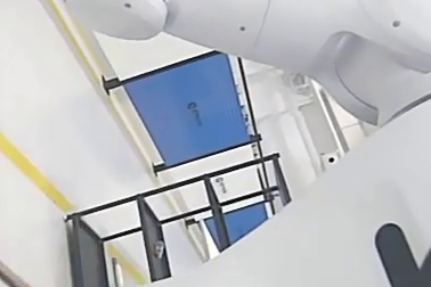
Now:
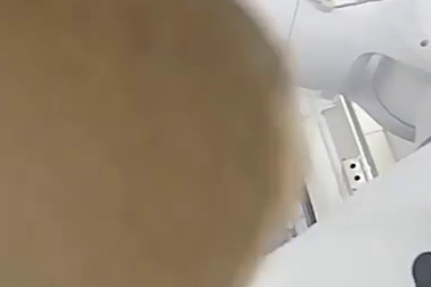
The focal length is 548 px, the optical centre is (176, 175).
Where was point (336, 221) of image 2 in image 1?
[308, 201]
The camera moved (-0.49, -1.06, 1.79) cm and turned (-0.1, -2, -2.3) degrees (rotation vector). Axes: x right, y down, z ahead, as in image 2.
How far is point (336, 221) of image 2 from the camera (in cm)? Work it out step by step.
Match in image 1: (308, 201)
Lens distortion: small
With the camera's turn undone = (308, 201) rotated by (0.1, 2, 2.3) degrees = (327, 206)
Disparity in y = 206 − 221 = -15 px
Pixels from centre = 206 − 175 = 31 px
Depth = (focal length × move down − pixels from centre × move ahead) ÷ disparity = (548 × (-1.06) − 31 × 1.79) ÷ (-15) = (-580.88 − 55.49) ÷ (-15) = -636.37 ÷ (-15) = 42.4 cm
